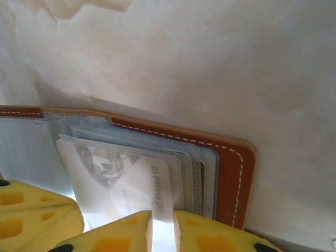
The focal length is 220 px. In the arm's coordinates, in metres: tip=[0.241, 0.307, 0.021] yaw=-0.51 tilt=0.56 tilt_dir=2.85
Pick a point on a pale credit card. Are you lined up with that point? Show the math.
Pale credit card: pixel (123, 179)
Spot straight below the gripper: (165, 219)
Offset right in the picture ~ -0.019 m
Offset up in the picture ~ 0.015 m
Picture right, in the arm's axes = (cos(yaw), sin(yaw)) = (cos(-0.51), sin(-0.51)) = (0.873, -0.488)
Picture up, in the arm's axes = (-sin(yaw), cos(yaw)) = (0.488, 0.873)
Move = offset right * picture right + offset up * picture up = -0.019 * (0.873, -0.488) + 0.015 * (0.488, 0.873) = (-0.009, 0.022) m
Target = tip + move = (0.241, 0.307) + (-0.009, 0.022) = (0.232, 0.329) m
Distance to move = sqrt((-0.009)**2 + 0.022**2) = 0.024 m
Lined up (within 0.02 m)? 0.024 >= 0.02, so no
